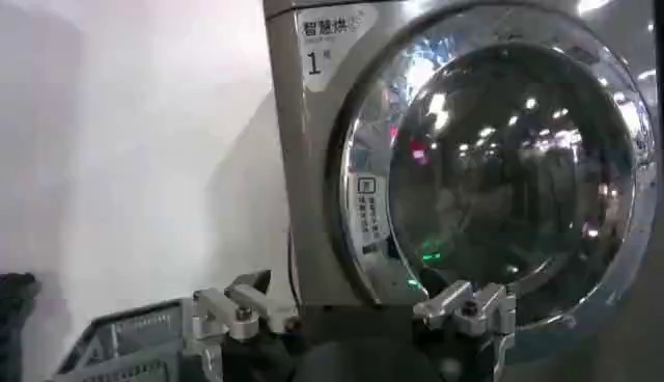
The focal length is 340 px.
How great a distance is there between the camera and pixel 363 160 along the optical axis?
49.8 centimetres

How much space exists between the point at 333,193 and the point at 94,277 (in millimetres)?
1099

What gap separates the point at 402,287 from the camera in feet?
1.656

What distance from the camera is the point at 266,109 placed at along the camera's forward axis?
4.373ft

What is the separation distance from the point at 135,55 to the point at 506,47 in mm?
1256

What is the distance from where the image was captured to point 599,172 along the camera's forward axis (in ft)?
1.918

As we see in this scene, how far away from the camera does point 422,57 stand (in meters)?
0.504

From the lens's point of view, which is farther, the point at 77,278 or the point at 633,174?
the point at 77,278

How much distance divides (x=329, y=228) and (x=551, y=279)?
0.410 metres

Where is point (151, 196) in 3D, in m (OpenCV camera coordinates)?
(-0.655, 0.005, 1.235)

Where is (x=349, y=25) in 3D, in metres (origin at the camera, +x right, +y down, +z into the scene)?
(0.024, -0.258, 0.517)

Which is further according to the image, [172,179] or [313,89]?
[172,179]

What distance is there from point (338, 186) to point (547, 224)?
0.394 m

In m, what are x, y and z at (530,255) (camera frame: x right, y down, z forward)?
(0.355, 0.108, 0.611)

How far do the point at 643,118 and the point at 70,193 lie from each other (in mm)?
1560

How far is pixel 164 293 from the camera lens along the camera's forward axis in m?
1.228

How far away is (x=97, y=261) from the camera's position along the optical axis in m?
1.186

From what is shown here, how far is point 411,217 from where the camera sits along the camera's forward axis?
560 millimetres

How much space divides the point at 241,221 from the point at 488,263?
932 mm

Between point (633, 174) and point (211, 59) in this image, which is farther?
point (211, 59)

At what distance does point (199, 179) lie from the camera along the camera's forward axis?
1.272 meters
